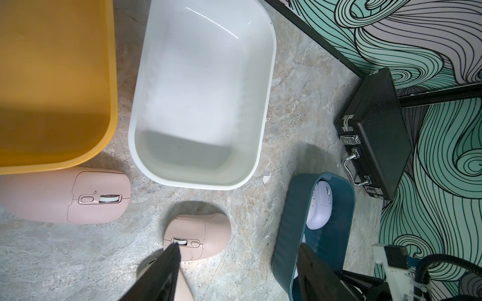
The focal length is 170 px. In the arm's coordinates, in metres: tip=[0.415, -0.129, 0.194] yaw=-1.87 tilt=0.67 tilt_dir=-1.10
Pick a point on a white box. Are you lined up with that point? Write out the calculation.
White box: at (195, 183)
Where the gripper would land if lowered straight down: (178, 186)
Error right in the image ≈ 0.008 m
Error up in the image ≈ 0.014 m
Image right, in the arm's axes = (cos(yaw), sin(yaw)) = (cos(-1.87), sin(-1.87)) = (-0.295, -0.956)
Image up, in the arm's axes = (-sin(yaw), cos(yaw)) = (0.956, -0.295)
Move = error right × image right + error up × image up = 0.008 × (-0.295, -0.956) + 0.014 × (0.956, -0.295) = (0.011, -0.012) m
Goal = tip + move = (0.415, -0.129) + (0.011, -0.012) = (0.426, -0.141) m
Distance to move = √(0.011² + (-0.012)²) = 0.016 m
Lined up (within 0.02 m)? 0.016 < 0.02, so yes
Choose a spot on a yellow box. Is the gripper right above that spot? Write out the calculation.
Yellow box: at (51, 103)
Where the gripper would land if lowered straight down: (178, 186)
Error right in the image ≈ -0.131 m
Error up in the image ≈ 0.099 m
Image right, in the arm's axes = (cos(yaw), sin(yaw)) = (cos(-1.87), sin(-1.87)) = (-0.295, -0.956)
Image up, in the arm's axes = (-sin(yaw), cos(yaw)) = (0.956, -0.295)
Move = error right × image right + error up × image up = -0.131 × (-0.295, -0.956) + 0.099 × (0.956, -0.295) = (0.133, 0.096) m
Goal = tip + move = (0.415, -0.129) + (0.133, 0.096) = (0.548, -0.033) m
Distance to move = √(0.133² + 0.096²) = 0.164 m
Lined up (within 0.02 m)? 0.164 ≥ 0.02, so no
